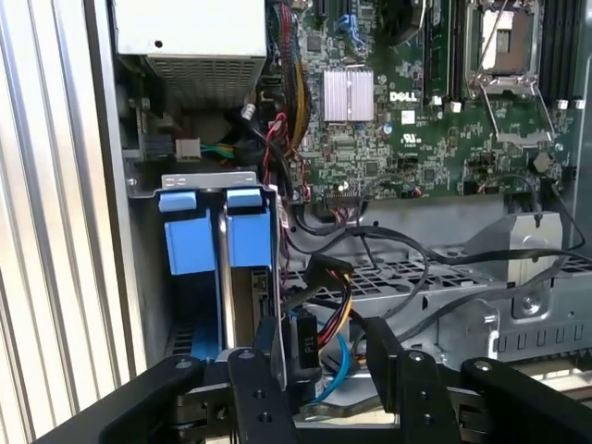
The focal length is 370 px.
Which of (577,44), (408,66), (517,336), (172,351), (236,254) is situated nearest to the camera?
(236,254)

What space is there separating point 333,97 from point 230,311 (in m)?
0.205

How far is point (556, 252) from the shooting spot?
26.1cm

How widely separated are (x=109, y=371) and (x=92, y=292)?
0.077 m

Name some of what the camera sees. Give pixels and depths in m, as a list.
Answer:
- black connector (306, 338): 0.162 m

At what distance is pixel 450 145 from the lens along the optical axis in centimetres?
34.7

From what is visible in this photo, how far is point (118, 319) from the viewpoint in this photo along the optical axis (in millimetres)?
330

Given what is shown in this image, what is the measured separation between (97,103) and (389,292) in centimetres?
22.2

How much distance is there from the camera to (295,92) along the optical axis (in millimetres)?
244

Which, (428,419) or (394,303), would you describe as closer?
(428,419)

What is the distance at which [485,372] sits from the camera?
4.13 inches

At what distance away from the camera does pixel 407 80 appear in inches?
12.92

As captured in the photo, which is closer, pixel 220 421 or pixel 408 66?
pixel 220 421

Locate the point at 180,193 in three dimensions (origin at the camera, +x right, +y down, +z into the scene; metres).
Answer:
(-0.055, -0.015, 0.173)

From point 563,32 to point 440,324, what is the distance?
310 mm

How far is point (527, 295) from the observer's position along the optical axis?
0.966 ft

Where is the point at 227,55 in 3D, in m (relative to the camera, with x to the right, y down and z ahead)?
(-0.030, -0.075, 0.159)

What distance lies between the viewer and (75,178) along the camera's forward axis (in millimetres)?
305
